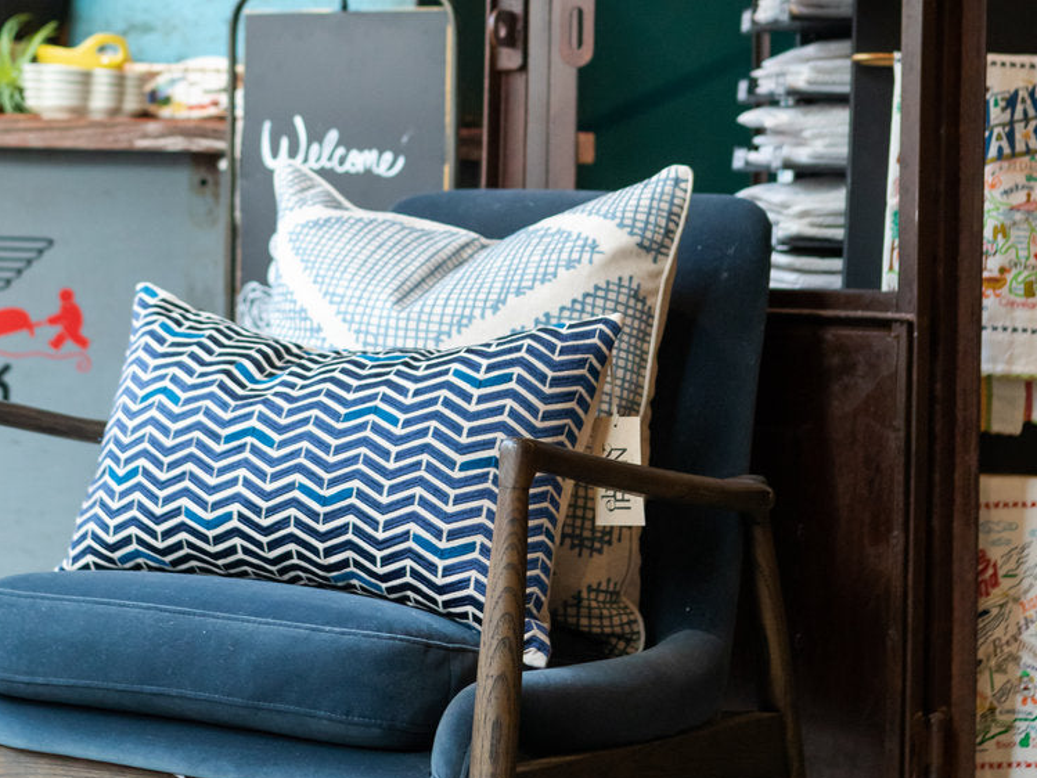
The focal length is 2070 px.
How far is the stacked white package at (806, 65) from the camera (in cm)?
296.1
